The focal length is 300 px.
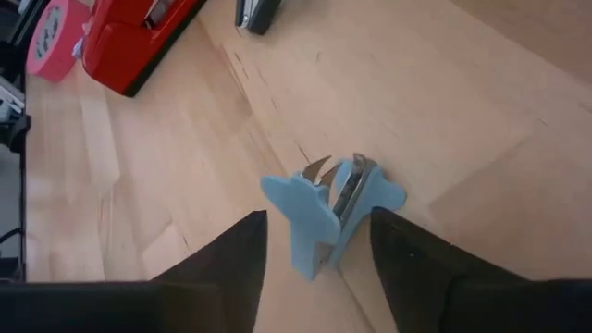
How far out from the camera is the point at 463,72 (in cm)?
12.4

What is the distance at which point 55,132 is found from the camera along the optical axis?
37.0cm

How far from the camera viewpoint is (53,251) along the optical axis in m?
0.302

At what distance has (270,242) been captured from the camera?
159 mm

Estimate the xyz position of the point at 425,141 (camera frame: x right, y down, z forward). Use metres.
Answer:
(0.056, -0.011, 0.127)

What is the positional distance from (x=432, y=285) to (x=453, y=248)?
0.012 m

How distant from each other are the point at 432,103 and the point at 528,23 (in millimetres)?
44

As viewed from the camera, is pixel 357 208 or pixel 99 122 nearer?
pixel 357 208

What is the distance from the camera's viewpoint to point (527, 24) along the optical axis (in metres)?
0.116

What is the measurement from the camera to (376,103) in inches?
5.65

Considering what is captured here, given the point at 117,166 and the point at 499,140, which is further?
the point at 117,166

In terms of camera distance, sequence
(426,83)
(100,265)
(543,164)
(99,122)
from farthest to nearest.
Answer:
(99,122), (100,265), (426,83), (543,164)

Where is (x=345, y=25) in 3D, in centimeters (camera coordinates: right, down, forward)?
(2.8, -7.8, 16.3)

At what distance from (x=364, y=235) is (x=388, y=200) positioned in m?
0.019

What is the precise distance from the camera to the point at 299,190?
0.102 m

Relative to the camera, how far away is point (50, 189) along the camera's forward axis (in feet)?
1.121
